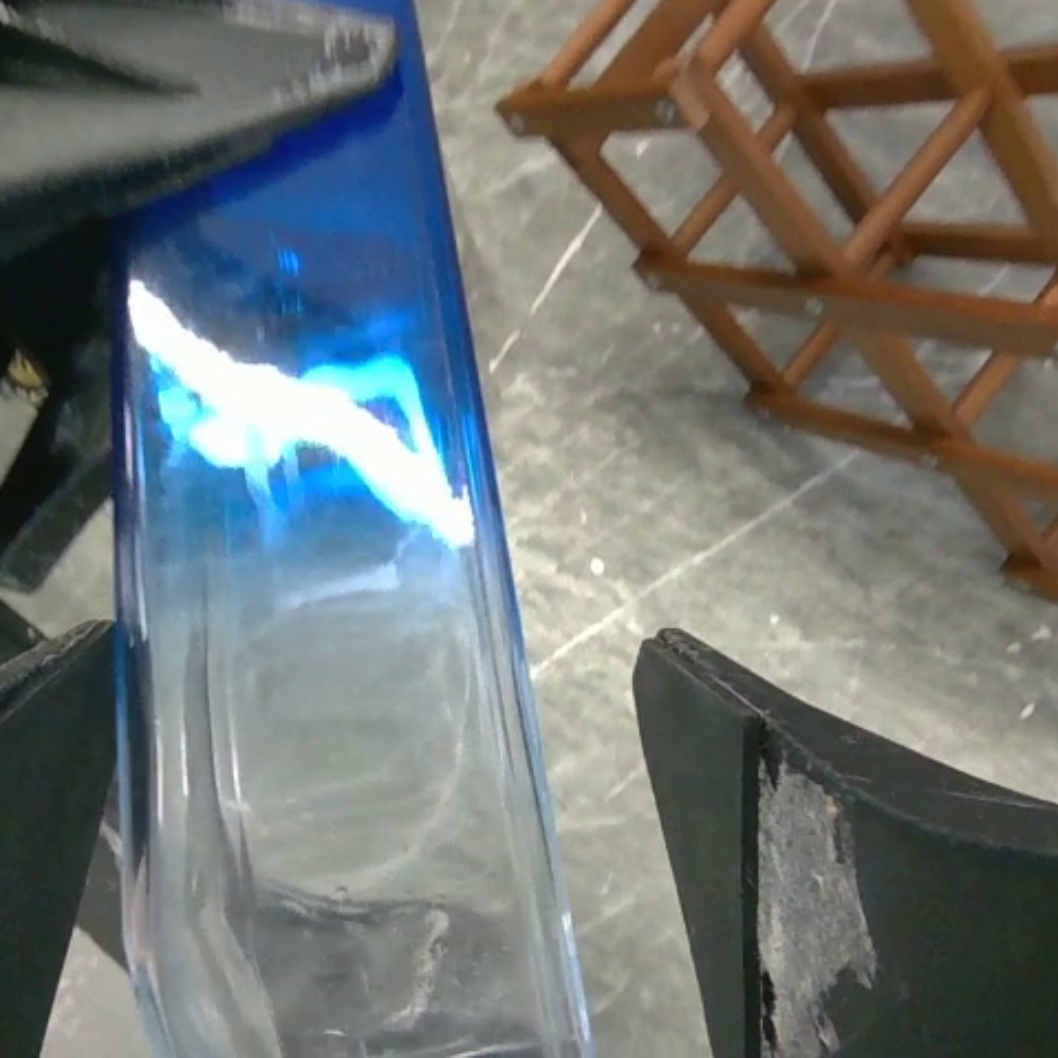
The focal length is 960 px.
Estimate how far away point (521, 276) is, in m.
0.583
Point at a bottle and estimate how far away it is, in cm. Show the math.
Pixel: (327, 552)
Endpoints: (118, 588), (502, 523)
Apparent size = √((502 - 118)² + (588 - 523)²) = 389 px
True size ≈ 6.0 cm
Depth = focal length · true size / apparent size = 960 · 6.0 / 389 = 14.8 cm
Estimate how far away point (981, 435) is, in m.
0.511
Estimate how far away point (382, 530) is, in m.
0.148
